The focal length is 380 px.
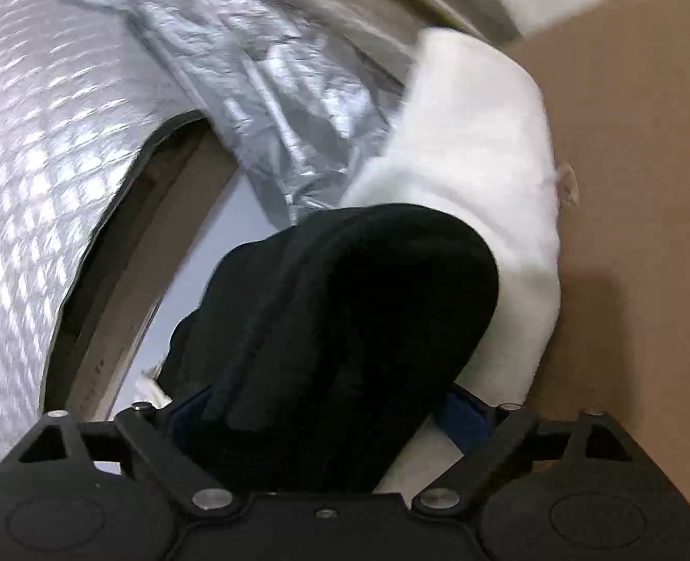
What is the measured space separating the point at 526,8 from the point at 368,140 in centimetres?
43.7

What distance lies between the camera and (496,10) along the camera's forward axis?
0.726 meters

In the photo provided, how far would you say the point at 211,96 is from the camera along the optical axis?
0.763 meters

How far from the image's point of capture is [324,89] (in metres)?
0.764

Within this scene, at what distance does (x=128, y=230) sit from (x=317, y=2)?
652 mm

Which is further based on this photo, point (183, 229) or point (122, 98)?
point (183, 229)

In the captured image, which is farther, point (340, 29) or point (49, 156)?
point (340, 29)

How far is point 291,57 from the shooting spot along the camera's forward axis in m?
0.743

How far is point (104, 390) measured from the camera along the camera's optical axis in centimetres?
69.9

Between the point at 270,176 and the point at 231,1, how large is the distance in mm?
440

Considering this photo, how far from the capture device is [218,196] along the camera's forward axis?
821 millimetres

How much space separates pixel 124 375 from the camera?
71.6cm

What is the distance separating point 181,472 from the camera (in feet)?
0.198

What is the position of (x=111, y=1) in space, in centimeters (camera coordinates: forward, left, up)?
(64.9, 56.2, 71.3)

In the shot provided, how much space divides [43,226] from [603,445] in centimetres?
80.4

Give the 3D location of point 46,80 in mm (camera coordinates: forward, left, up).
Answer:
(558, 617, 438)
